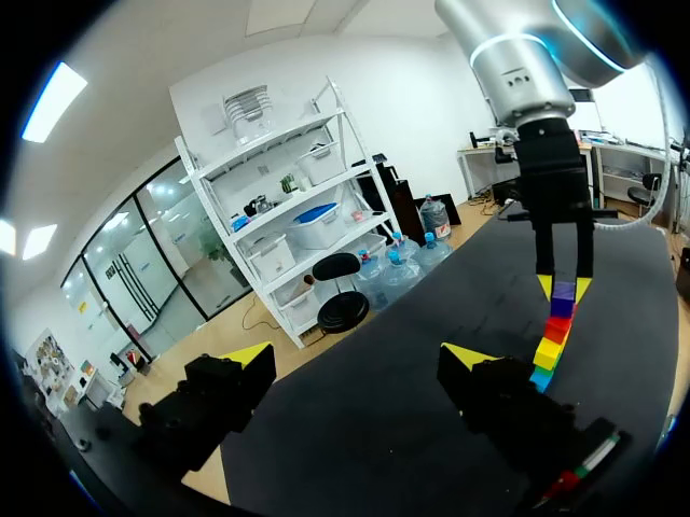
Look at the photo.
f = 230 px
### camera to the spot at [387, 241] distance pls
1) 2.05 meters
2) 3.54 meters
1

### Could you check which is nearer to the camera, the spot at [287, 240] or the spot at [471, 199]?
1) the spot at [287, 240]
2) the spot at [471, 199]
1

### What's farther from the viewpoint: the spot at [312, 180] or the spot at [441, 116]?
1) the spot at [312, 180]
2) the spot at [441, 116]
2

### Work out how far the spot at [191, 176] is from the camera's viewpoint.
1) 1.46 meters
2) 0.53 meters
3) 1.04 meters
4) 0.74 meters
3

### Say the depth of the spot at [170, 212].
1) 2.26 meters
2) 1.45 meters
1

